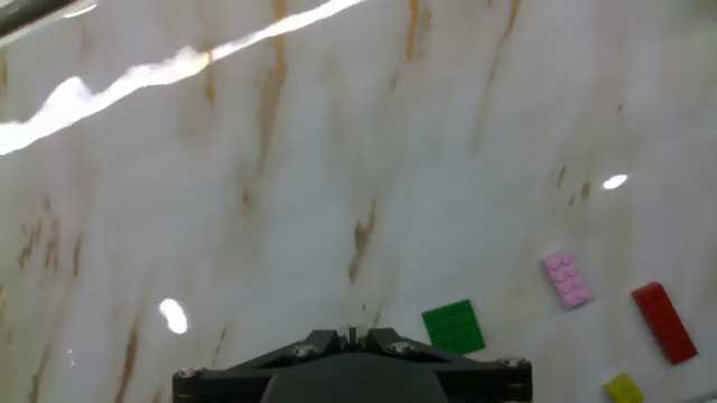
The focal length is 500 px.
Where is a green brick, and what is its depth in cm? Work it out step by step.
Position in the image: (452, 324)
Opposite edges: (431, 338), (476, 323)
Span in pixels = sqrt((476 - 431)**2 + (338 - 323)**2) = 47 px
Physical span ~ 3.1 cm
Distance = focal length * physical span / span in pixels = 500 * 3.1 / 47 = 33.0 cm
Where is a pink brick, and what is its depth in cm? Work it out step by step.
Position in the image: (558, 263)
Opposite edges: (553, 253), (580, 303)
Span in pixels = sqrt((580 - 553)**2 + (303 - 253)**2) = 57 px
Physical span ~ 3.4 cm
Distance = focal length * physical span / span in pixels = 500 * 3.4 / 57 = 29.8 cm
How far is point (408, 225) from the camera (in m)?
0.329
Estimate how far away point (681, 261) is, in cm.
31.6
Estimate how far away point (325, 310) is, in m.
0.335
